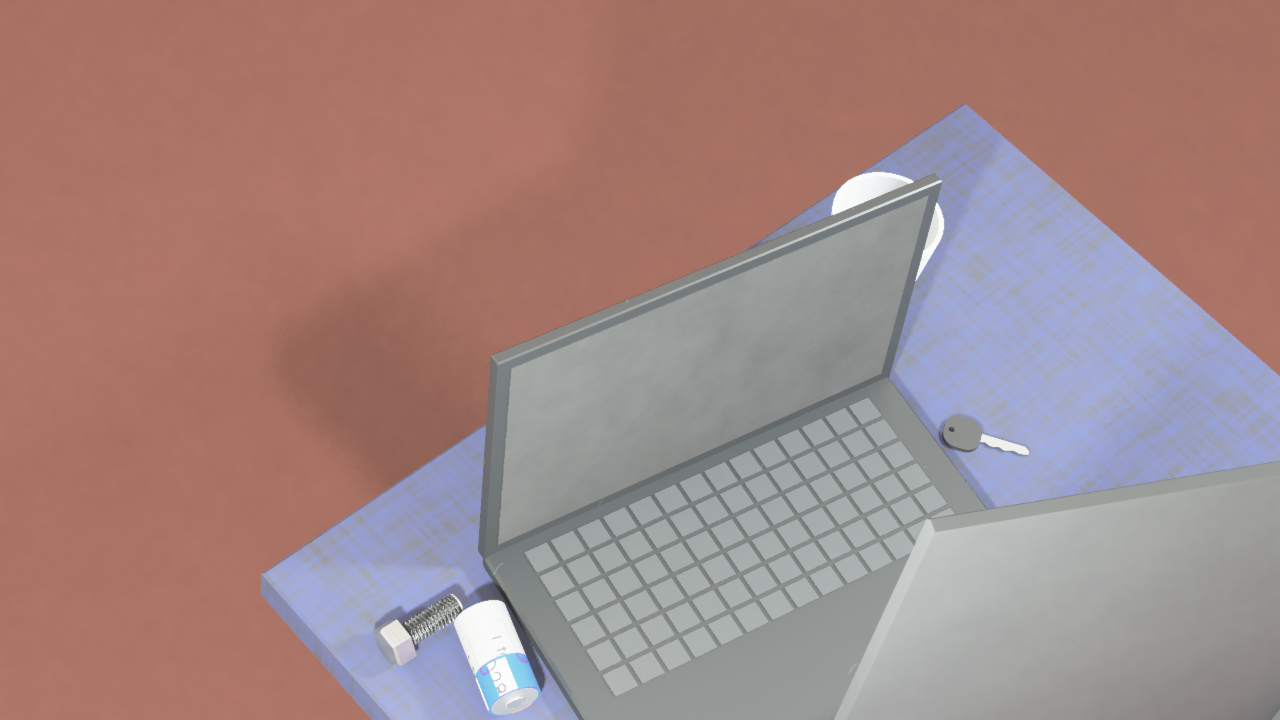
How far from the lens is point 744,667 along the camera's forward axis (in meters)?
1.445

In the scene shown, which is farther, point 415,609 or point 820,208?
point 820,208

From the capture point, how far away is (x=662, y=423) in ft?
4.802

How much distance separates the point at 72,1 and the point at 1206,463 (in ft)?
4.690

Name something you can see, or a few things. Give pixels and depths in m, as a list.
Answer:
- key (973, 437): 1.577 m
- bolt (415, 630): 1.421 m

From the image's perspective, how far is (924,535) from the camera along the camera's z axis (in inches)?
37.66

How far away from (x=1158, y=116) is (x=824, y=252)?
1333mm

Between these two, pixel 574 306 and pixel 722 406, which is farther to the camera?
pixel 574 306

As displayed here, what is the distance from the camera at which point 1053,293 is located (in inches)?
65.39

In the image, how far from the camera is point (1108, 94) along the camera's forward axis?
104.81 inches

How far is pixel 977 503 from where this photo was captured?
153.7cm

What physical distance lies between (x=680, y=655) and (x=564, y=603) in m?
0.078

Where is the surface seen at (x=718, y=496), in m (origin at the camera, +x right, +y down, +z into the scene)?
(0.050, 0.087, 1.512)

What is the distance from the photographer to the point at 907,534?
4.973 ft

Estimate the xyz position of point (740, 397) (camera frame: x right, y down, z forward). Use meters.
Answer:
(0.063, 0.024, 1.494)

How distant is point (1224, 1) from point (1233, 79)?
4.81 inches

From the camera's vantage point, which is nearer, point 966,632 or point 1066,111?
point 966,632

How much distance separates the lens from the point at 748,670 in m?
1.444
